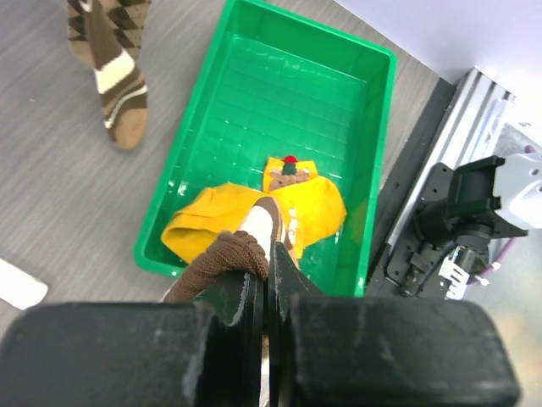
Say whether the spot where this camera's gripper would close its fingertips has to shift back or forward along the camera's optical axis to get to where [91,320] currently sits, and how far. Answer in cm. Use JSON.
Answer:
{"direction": "back", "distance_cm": 11.7}

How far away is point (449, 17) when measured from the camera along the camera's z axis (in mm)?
522

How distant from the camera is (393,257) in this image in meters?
0.44

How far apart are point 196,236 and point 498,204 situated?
0.30 meters

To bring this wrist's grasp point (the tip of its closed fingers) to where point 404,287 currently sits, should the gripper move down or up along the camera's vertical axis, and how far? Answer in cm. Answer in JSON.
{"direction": "down", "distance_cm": 8.9}

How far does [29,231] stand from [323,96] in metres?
0.42

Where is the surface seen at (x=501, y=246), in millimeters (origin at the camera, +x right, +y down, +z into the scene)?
(344, 61, 492)

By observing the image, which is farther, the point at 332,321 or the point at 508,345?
the point at 508,345

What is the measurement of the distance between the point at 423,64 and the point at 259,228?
1.823ft

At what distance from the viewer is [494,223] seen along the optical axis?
1.087ft

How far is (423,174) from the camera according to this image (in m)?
0.50

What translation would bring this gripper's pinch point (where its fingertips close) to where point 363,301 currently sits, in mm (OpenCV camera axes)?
(13, -8, -115)

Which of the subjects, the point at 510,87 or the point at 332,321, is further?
the point at 510,87

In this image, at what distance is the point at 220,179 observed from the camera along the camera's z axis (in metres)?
0.43

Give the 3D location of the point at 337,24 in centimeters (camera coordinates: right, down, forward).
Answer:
(10.7, -29.5, 53.8)

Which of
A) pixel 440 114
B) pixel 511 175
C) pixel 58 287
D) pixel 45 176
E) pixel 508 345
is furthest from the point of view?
pixel 440 114

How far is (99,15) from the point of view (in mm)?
272

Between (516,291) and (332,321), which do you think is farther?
(516,291)

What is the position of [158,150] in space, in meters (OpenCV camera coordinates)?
(-0.143, -0.069, 0.421)

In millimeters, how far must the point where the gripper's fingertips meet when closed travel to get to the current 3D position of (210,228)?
203

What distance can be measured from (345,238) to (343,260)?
3.0 cm

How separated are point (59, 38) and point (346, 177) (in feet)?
1.39

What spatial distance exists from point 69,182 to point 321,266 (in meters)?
0.32

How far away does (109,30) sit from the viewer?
289mm

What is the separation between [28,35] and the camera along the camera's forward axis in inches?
16.63

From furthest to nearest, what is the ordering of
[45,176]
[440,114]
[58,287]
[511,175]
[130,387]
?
[440,114]
[45,176]
[58,287]
[511,175]
[130,387]

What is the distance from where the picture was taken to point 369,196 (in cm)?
39.9
